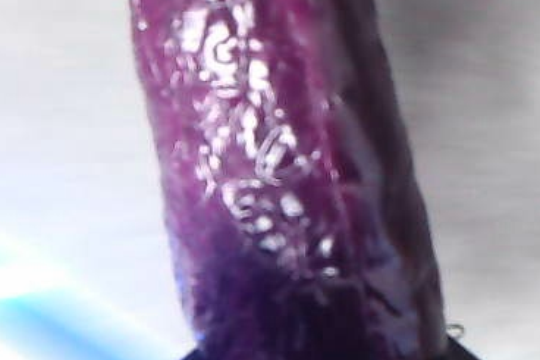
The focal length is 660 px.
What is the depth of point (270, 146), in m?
0.092
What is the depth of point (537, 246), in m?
0.162
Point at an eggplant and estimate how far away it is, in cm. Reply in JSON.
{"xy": [304, 265], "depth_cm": 9.6}
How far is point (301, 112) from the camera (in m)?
0.091
